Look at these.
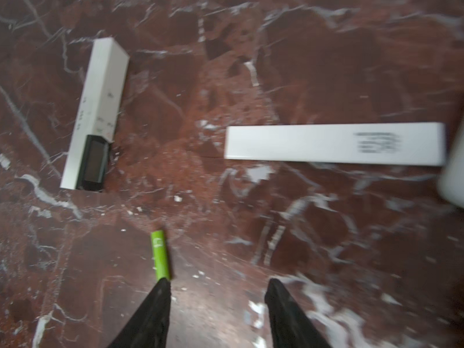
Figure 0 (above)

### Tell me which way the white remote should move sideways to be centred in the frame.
Right

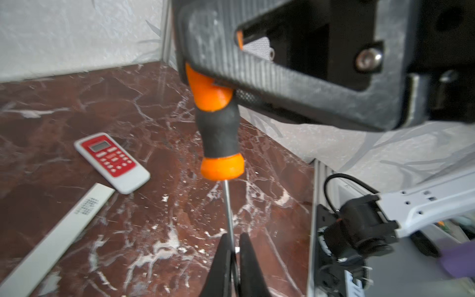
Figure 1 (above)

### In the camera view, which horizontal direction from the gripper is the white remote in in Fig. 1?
Left

